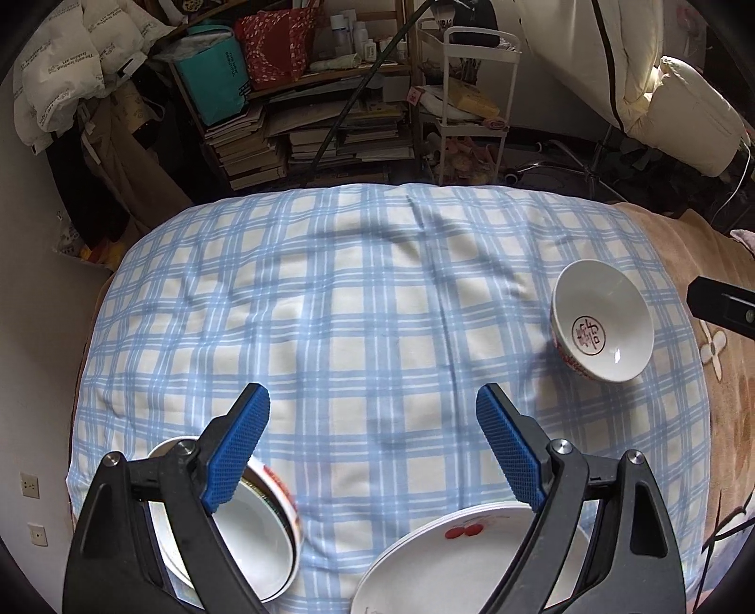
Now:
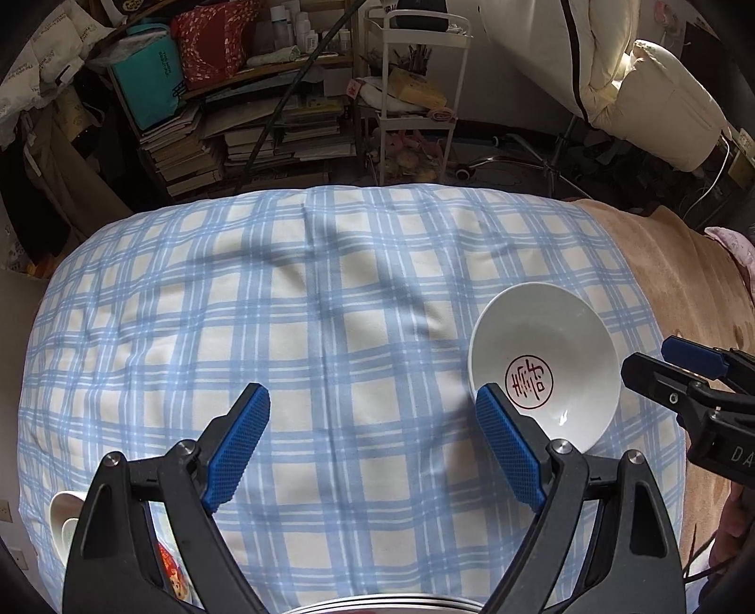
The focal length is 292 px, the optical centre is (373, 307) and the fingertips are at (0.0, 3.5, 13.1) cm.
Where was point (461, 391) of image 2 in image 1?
[542, 340]
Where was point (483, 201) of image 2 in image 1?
[545, 201]
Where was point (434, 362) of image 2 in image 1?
[524, 316]
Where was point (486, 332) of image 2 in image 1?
[561, 292]
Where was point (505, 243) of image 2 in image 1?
[564, 234]
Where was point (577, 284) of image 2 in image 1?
[619, 268]
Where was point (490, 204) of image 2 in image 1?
[550, 204]
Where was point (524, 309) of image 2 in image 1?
[585, 280]
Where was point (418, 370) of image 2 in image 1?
[513, 320]
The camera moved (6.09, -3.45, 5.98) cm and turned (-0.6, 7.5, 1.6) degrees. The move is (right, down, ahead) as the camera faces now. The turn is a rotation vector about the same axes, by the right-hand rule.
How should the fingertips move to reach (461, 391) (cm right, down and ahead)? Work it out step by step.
In image 1: (542, 340)
Lens distortion: large, but it mostly cancels out here
Corrected for the turn = (542, 340) rotated by (0.6, -7.5, -1.6) degrees = (495, 331)
Disparity in y = 331 - 391 = -60 px
Pixels from centre = 331 - 307 = 24 px
Depth = (focal length * move down - pixels from centre * move ahead) / disparity = (292 * (-3.45) - 24 * 5.98) / (-60) = (-1007.4 - 143.52) / (-60) = -1150.92 / (-60) = 19.2 cm
Right of the camera: about 6.2 cm
Down from the camera: about 5.9 cm
From the fingertips = (right, down, depth) - fingertips = (6.2, 5.9, 19.2) - (0.0, 3.5, 13.1) = (6.2, 2.4, 6.1) cm
Between the fingers? no
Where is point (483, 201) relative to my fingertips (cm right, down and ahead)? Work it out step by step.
In image 1: (545, 201)
Lens distortion: too large to triangulate
Estimated depth: about 28.2 cm
Right of the camera: about 11.8 cm
Down from the camera: about -11.4 cm
From the fingertips = (right, down, depth) - fingertips = (11.8, -11.4, 28.2) - (0.0, 3.5, 13.1) = (11.8, -14.9, 15.1) cm
Between the fingers? no
